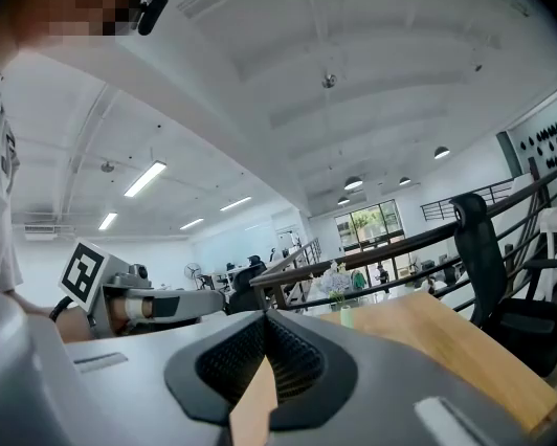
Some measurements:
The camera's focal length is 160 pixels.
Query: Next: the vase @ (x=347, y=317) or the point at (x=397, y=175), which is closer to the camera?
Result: vase @ (x=347, y=317)
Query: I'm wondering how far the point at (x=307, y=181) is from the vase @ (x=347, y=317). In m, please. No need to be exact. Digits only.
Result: 5.8
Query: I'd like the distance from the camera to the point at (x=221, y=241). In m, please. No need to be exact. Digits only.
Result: 6.2
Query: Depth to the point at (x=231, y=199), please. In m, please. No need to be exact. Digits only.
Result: 6.0
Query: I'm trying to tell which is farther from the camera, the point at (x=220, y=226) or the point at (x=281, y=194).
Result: point at (x=220, y=226)
